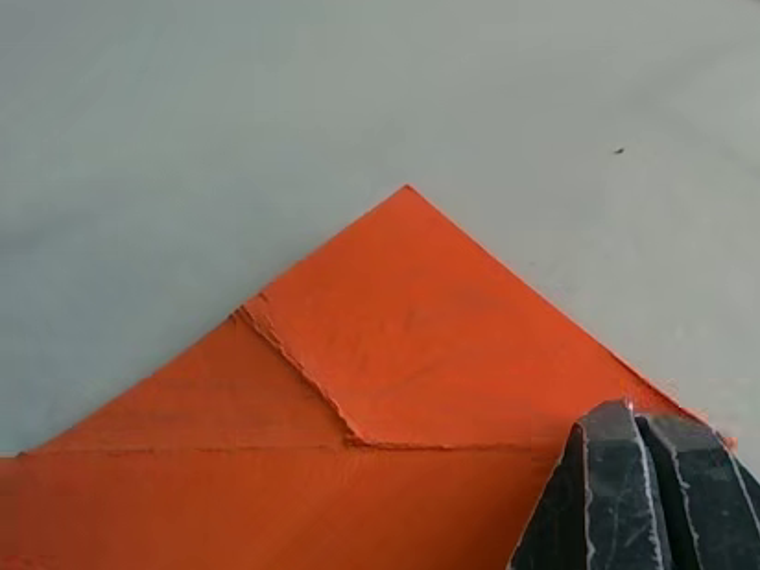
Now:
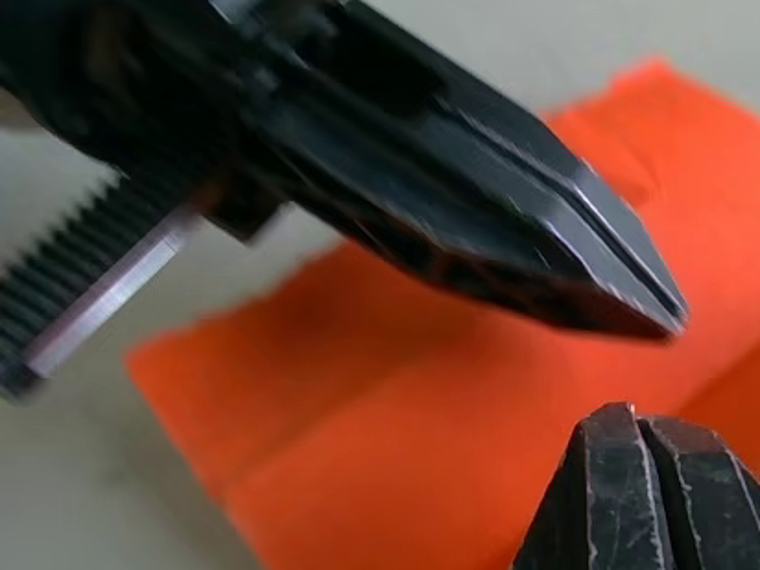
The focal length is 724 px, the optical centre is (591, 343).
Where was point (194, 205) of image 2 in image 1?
out of view
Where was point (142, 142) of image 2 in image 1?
out of view
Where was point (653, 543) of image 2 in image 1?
on the gripper
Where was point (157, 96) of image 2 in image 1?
out of view
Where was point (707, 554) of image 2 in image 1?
on the gripper
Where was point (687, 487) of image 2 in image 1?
on the gripper
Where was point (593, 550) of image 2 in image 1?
on the gripper
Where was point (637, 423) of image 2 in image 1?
on the gripper
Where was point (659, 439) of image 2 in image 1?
on the gripper
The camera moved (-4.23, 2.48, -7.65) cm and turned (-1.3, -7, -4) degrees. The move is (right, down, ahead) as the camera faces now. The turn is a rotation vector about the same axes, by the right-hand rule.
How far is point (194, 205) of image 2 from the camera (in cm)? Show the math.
Match in image 1: out of view, so can't triangulate
Depth by eye ≈ 11.3 cm
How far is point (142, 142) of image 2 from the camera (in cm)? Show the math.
Match in image 1: out of view, so can't triangulate
Depth by eye ≈ 11.2 cm
